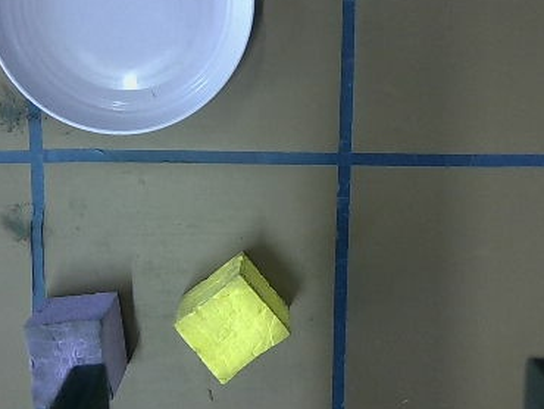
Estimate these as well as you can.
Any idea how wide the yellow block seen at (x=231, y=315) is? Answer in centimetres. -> ~7 cm
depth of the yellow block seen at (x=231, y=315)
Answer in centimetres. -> ~48 cm
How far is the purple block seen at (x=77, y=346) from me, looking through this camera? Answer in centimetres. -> ~49 cm
